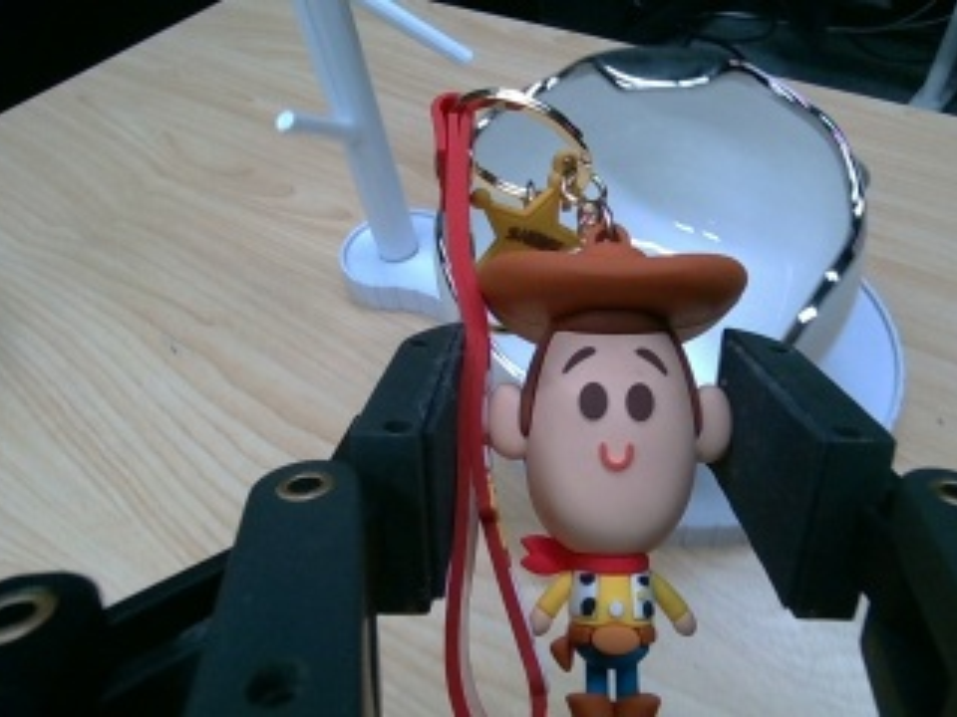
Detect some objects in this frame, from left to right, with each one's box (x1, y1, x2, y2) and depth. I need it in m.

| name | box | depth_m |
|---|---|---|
| white stand | [275, 0, 473, 320] | 0.314 |
| silver-rimmed white bowl | [476, 48, 867, 358] | 0.244 |

